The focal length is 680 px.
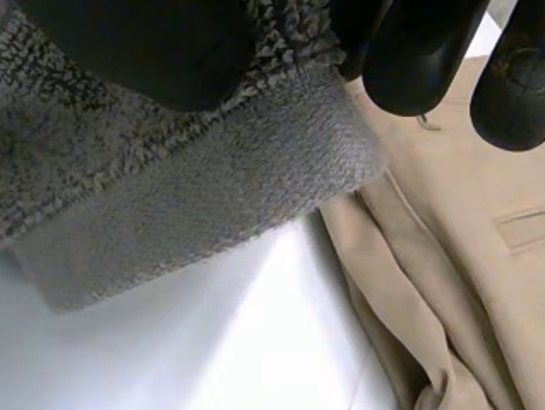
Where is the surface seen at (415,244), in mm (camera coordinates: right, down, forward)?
(54, 15, 255)

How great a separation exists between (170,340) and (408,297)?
87mm

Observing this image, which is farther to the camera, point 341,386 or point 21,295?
point 341,386

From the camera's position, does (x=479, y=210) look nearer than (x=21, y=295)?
No

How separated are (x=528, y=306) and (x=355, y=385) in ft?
0.24

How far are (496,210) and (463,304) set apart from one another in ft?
0.17

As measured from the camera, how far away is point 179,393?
0.683ft

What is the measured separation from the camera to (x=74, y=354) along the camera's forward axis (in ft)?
0.63

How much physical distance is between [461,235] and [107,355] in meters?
0.13

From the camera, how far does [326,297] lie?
10.35 inches

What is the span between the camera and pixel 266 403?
8.95 inches

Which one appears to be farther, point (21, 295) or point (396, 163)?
point (396, 163)

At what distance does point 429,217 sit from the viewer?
0.26 m

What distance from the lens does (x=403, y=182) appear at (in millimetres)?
259

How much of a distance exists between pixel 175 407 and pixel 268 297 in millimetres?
53

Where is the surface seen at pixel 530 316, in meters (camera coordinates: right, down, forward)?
(0.098, 0.042, 0.257)

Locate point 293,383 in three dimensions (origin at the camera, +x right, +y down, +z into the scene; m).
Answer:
(0.008, 0.060, 0.238)

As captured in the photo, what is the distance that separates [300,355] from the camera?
24.4 cm

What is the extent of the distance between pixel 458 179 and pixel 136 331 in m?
0.14

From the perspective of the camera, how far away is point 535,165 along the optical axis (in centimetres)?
33.0

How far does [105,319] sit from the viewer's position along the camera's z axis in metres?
0.20
